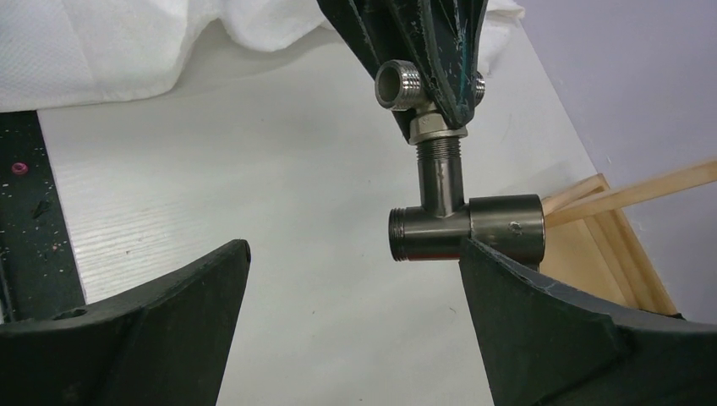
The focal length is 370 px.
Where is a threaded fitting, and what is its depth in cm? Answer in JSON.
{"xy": [396, 217], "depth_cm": 16.6}
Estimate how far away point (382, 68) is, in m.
0.150
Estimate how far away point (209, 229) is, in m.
0.313
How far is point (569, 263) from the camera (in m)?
0.488
